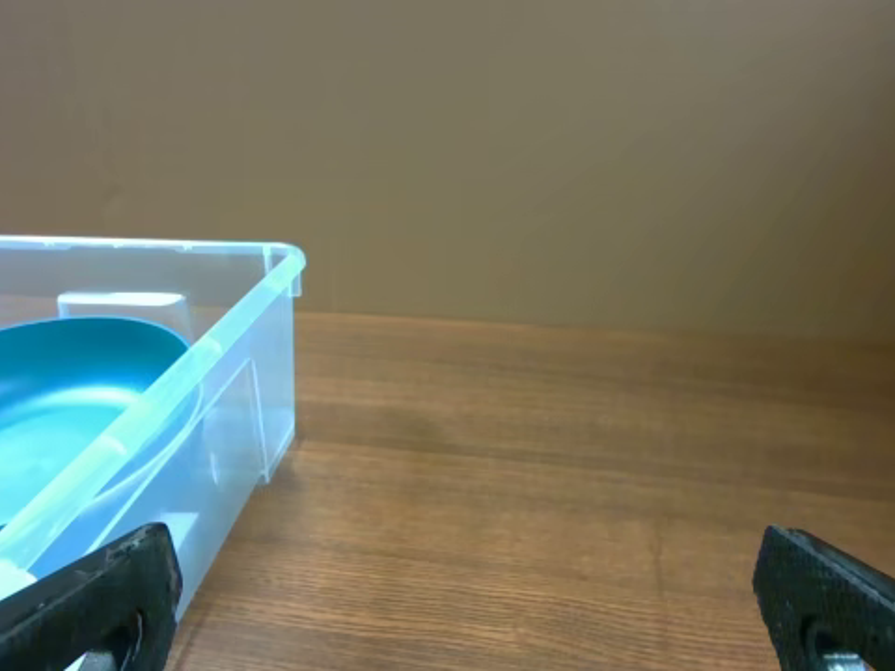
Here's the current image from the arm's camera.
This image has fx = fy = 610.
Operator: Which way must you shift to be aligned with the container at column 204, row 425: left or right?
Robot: Left
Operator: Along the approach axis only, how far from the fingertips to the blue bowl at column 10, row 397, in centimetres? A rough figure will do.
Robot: 27cm
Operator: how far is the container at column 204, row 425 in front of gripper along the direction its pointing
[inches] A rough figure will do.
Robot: 7in
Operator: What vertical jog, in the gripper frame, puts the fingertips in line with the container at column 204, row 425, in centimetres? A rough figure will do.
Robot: 9cm down
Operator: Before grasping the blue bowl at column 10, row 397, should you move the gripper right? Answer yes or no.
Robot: No
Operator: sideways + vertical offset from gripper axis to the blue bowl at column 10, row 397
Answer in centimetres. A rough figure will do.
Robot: 32cm left, 13cm down
